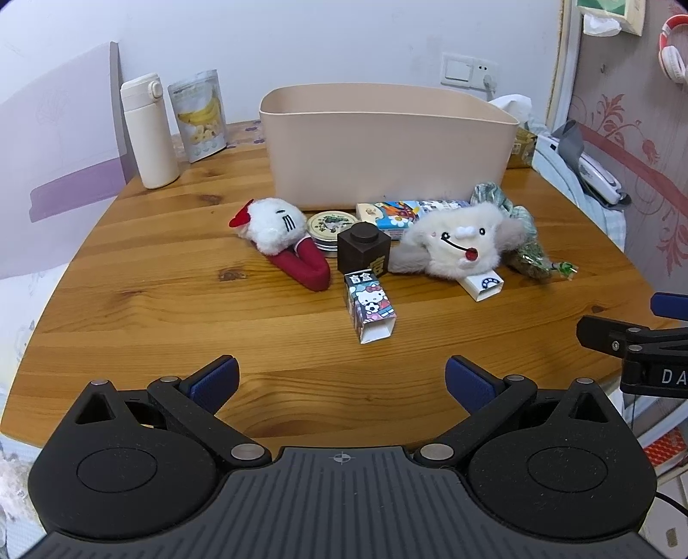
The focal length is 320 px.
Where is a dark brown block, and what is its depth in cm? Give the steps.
Pixel: (363, 252)
Edge pixels: (337, 247), (389, 251)
Size in the image = sqrt((389 - 337)^2 + (251 - 247)^2) = 52 px
Physical size: about 4.4 cm
Distance = focal length * physical size / size in the image = 320 * 4.4 / 52 = 27.1 cm
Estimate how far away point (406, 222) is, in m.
0.305
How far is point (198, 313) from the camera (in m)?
0.251
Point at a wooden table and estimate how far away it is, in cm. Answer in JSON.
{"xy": [171, 310], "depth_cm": 25.3}
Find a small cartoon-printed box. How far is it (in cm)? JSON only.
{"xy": [369, 308], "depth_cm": 22.3}
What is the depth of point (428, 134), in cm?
28.5
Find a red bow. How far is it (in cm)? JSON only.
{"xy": [242, 216], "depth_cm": 28.0}
